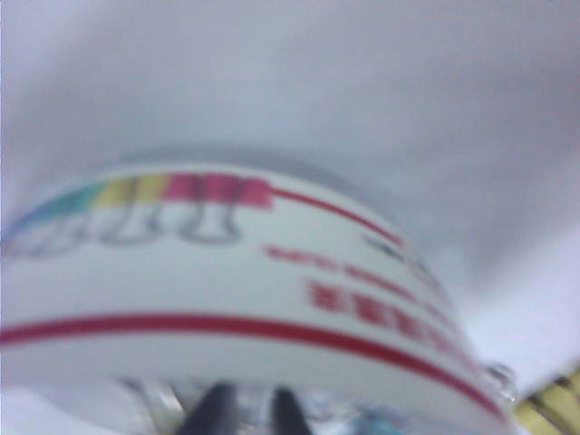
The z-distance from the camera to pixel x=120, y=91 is 6.3 centimetres.
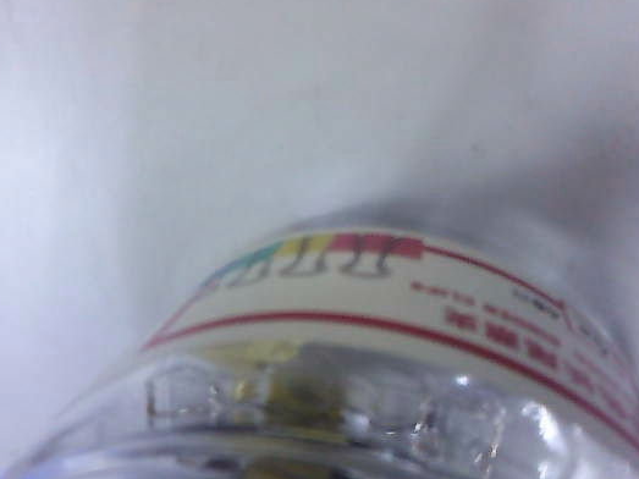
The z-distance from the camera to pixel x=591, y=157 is 8.9 centimetres.
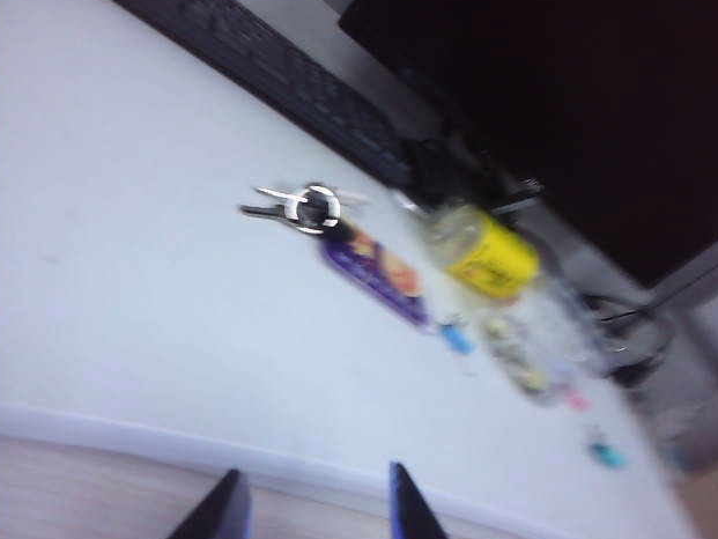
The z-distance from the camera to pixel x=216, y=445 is 20.4 centimetres.
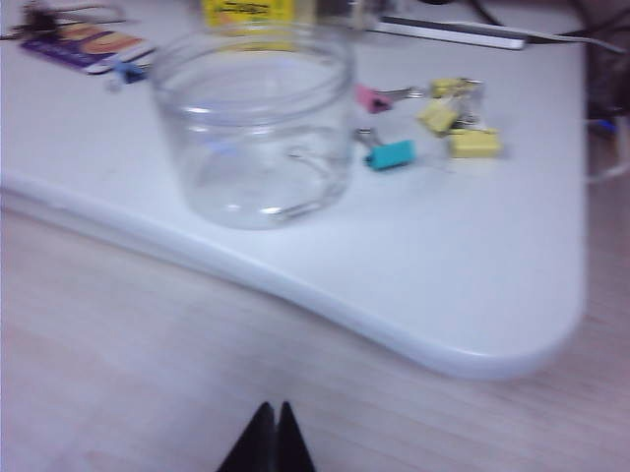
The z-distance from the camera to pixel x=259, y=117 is 19.0 centimetres.
